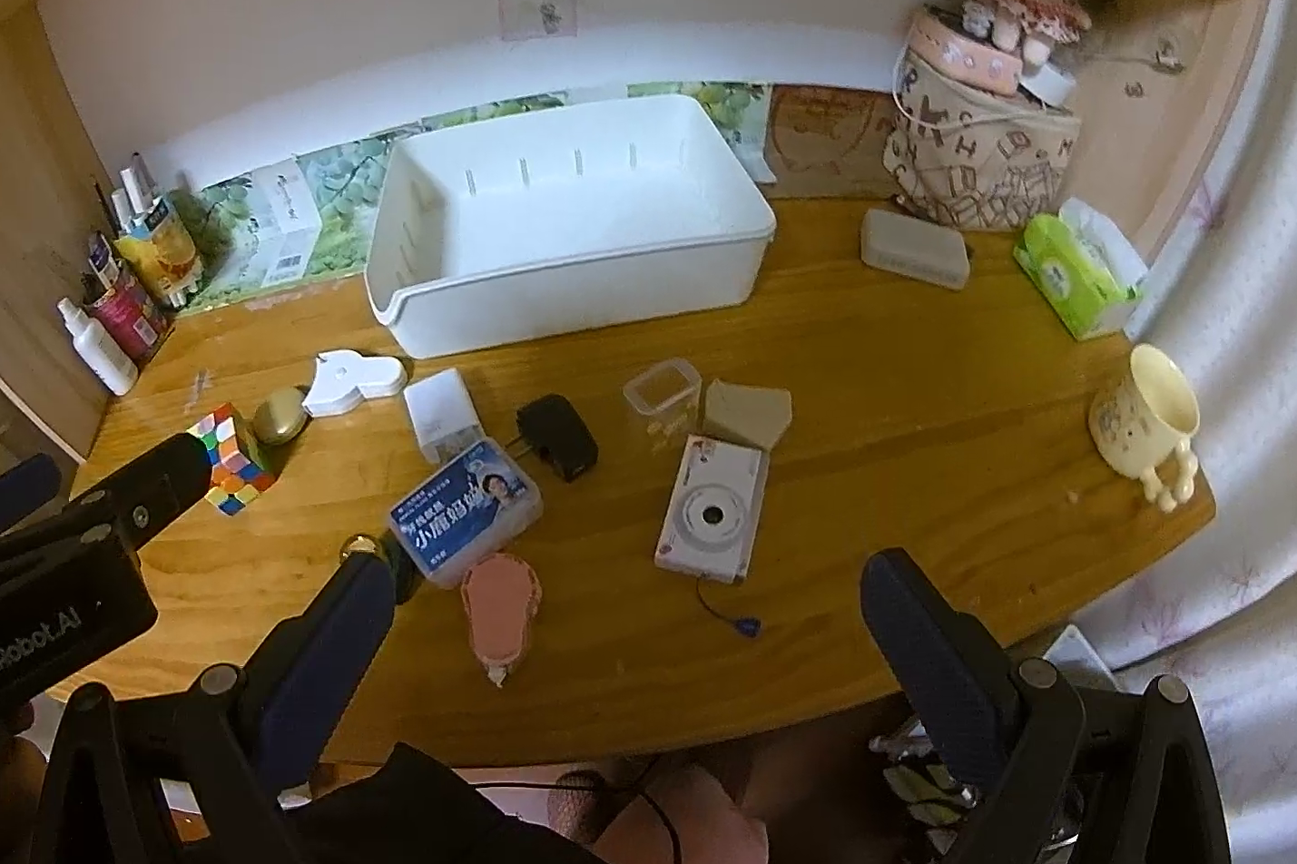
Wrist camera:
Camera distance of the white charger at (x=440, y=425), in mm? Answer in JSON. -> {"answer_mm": 371}
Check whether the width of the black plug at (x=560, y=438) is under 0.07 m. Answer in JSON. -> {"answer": true}
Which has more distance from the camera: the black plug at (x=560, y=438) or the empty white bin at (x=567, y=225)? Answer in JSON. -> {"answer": "empty white bin"}
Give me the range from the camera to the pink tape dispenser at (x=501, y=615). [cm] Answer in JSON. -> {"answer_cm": 30.6}
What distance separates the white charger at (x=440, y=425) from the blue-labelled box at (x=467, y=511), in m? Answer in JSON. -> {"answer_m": 0.074}
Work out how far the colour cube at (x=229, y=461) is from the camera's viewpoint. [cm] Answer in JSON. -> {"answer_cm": 32.6}
